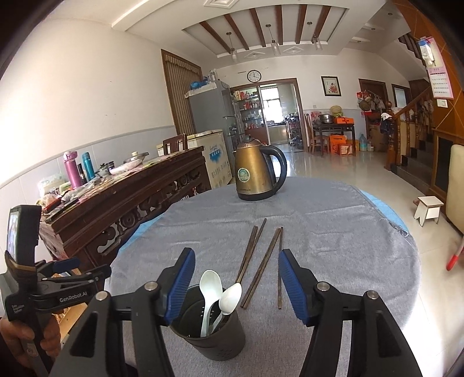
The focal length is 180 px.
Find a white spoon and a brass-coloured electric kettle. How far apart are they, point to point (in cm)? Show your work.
White spoon: at (210, 282), depth ~ 18.7 cm
Brass-coloured electric kettle: at (255, 176), depth ~ 62.1 cm
Offset across the image ~ 21.1 cm
Depth offset = 62.1 - 18.7 = 43.4 cm
Straight-line distance = sqrt(offset across the image**2 + depth offset**2) = sqrt(21.1**2 + 43.4**2) = 48.3 cm
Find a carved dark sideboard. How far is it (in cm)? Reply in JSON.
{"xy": [90, 232], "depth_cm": 40.0}
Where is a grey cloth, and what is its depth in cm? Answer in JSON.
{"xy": [335, 233], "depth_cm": 38.4}
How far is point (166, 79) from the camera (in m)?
2.139
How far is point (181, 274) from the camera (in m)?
0.091
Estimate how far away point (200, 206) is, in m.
0.691
